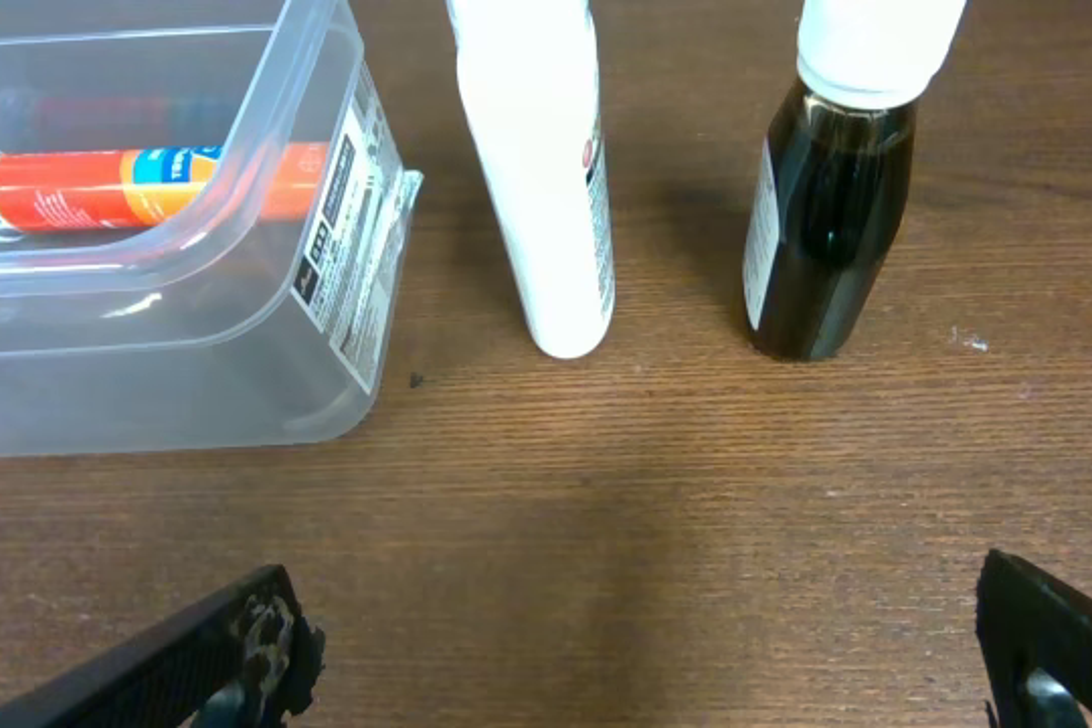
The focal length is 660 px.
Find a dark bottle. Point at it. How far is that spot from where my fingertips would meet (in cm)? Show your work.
Where the fingertips would meet: at (609, 602), depth ≈ 9.5 cm
Dark bottle: at (840, 142), depth ≈ 14.5 cm
Forward = object depth - fingertip depth = 14.5 - 9.5 = 5.0 cm
Right of the fingertips ≈ 5.1 cm
Down from the fingertips ≈ -8.3 cm
Distance = √(forward² + right² + down²) = √(5.0² + 5.1² + (-8.3)²) = 10.9 cm
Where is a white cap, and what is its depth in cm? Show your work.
Pixel: (874, 41)
Opposite edges: (799, 54), (945, 54)
Size in the image = 945 - 799 = 146 px
Actual size ≈ 2.8 cm
Distance from the camera = focal length · actual size / size in the image = 660 · 2.8 / 146 = 12.7 cm
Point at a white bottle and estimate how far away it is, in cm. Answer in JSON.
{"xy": [528, 49], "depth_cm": 12.8}
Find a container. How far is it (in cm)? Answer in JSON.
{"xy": [174, 334], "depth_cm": 14.2}
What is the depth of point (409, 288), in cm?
23.7
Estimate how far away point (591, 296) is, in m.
0.19
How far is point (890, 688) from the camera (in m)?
0.16
